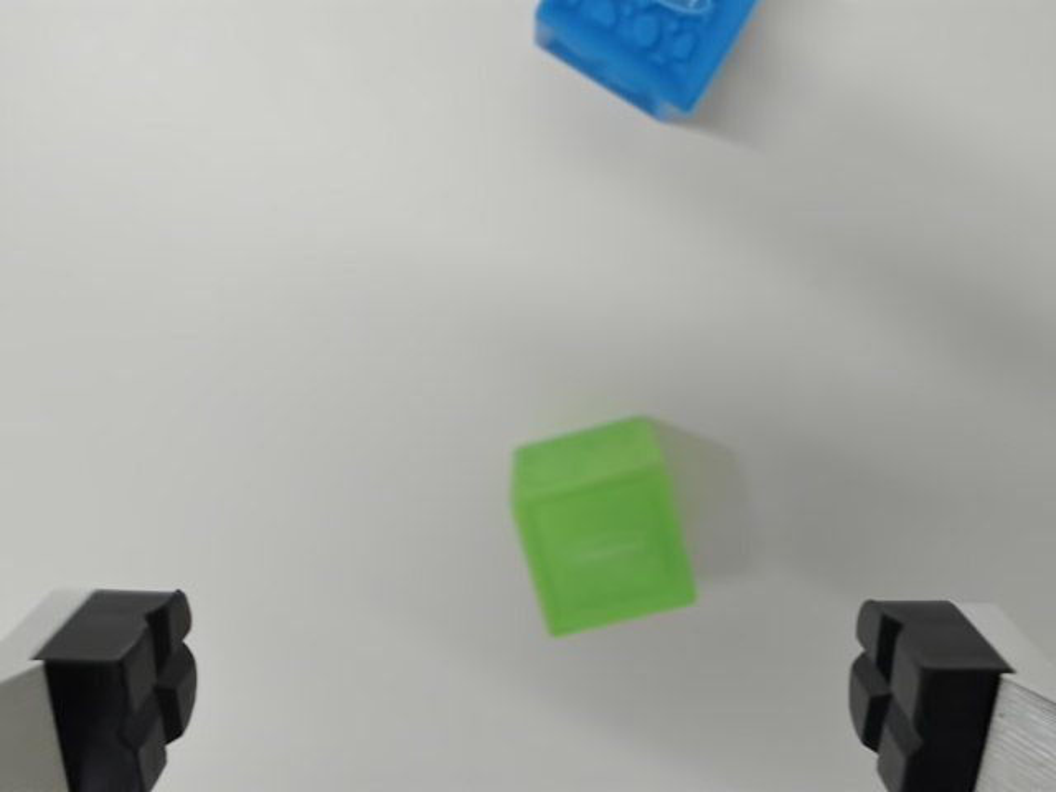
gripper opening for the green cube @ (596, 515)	0.05 m
